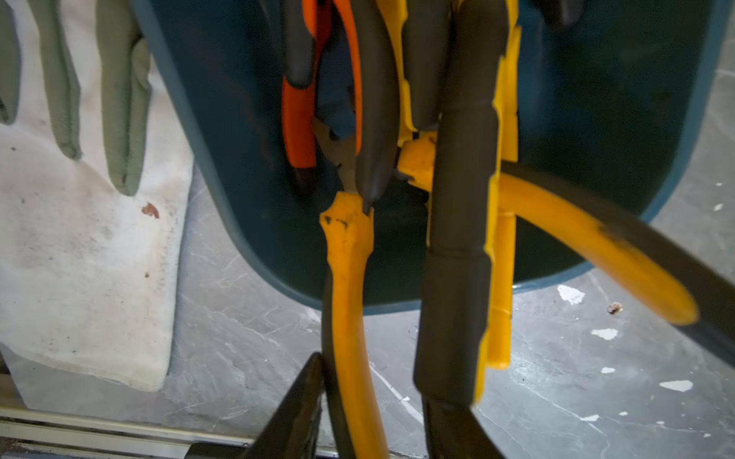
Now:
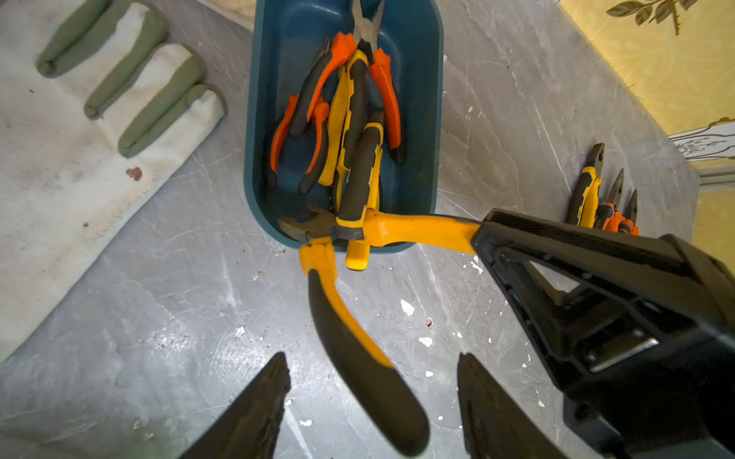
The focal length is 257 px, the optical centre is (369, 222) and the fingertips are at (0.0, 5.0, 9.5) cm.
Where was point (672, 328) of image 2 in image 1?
out of view
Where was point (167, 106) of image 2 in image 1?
[124, 107]
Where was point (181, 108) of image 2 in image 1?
[142, 99]
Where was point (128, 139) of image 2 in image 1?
[115, 175]
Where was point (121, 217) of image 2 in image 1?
[168, 263]
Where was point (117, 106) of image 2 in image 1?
[83, 131]
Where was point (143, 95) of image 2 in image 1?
[93, 103]
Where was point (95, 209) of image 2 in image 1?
[145, 257]
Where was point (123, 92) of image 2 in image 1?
[78, 107]
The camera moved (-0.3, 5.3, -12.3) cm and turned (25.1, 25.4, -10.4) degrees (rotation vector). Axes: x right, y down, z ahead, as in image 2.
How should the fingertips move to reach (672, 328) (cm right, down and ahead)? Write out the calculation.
In image 1: out of view, so can't triangulate
Estimated depth ≈ 7.7 cm
Right of the camera ≈ 9.1 cm
Down from the camera ≈ 3.0 cm
From the fingertips = (right, down, depth) - fingertips = (9.1, 3.0, 7.7) - (0.0, 5.0, 9.5) = (9.1, -2.0, -1.8) cm
Between the fingers? no
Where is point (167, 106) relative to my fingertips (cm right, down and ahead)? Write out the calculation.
In image 1: (124, 107)
Lens distortion: small
With the camera's turn undone = (124, 107) rotated by (-25.1, -25.4, 10.4) degrees = (-127, 112)
Shift in x = -127 - 167 = -294 px
Pixels from centre = -127 - 369 = -496 px
Depth = (focal length × move right - pixels from centre × move ahead) / shift = (257 × (-0.3) - (-496) × (-12.3)) / (-294) = (-77.1 - 6100.8) / (-294) = -6177.9 / (-294) = 21.0 cm
Right of the camera ≈ -16.6 cm
Down from the camera ≈ -8.8 cm
From the fingertips = (right, down, depth) - fingertips = (-16.6, -8.8, 21.0) - (0.0, 5.0, 9.5) = (-16.6, -13.8, 11.5) cm
Between the fingers? no
